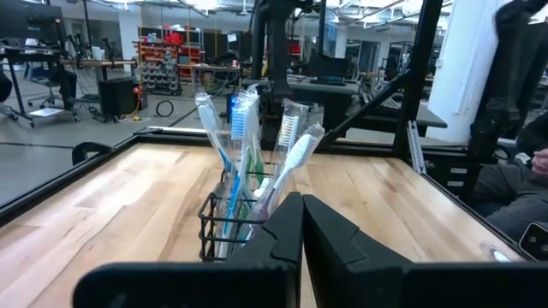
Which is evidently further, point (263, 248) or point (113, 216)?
point (113, 216)

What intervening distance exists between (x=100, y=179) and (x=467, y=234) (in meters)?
0.667

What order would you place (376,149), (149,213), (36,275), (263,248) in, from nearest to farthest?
(263,248), (36,275), (149,213), (376,149)

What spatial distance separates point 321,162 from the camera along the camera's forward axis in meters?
0.695

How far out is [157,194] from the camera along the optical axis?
0.500 m

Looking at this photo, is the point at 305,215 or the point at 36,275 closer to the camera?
the point at 305,215

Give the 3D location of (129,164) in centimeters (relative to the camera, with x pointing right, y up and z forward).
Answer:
(-32.3, -1.8, 60.8)

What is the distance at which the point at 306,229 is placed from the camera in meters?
0.088

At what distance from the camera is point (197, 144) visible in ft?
2.444

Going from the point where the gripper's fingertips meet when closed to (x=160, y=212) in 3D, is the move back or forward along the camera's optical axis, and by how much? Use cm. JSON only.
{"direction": "forward", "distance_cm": 34.2}

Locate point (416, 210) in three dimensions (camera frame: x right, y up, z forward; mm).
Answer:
(258, -98, 507)

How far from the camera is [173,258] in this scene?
362 mm

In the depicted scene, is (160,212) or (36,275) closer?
(36,275)

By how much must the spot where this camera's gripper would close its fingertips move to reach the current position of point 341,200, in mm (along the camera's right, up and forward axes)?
(112, -64, 412)

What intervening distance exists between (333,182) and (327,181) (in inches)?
0.50

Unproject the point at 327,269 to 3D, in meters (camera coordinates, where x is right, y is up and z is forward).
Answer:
(0.013, -0.029, 0.070)

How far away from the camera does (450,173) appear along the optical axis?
75.2cm

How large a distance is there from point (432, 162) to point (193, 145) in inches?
25.51

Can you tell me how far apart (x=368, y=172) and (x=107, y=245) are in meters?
0.535

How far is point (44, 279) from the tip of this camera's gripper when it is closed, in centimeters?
37.5

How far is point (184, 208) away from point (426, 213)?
1.403 ft

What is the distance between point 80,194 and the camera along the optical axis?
0.483 m

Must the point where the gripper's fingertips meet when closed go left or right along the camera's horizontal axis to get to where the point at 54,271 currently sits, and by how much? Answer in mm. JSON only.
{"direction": "left", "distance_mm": 279}

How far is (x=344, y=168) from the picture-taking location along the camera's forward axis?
2.193ft

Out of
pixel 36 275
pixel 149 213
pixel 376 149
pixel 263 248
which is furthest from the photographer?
pixel 376 149

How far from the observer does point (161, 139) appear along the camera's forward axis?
2.454 ft

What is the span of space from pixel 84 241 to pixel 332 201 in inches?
15.67
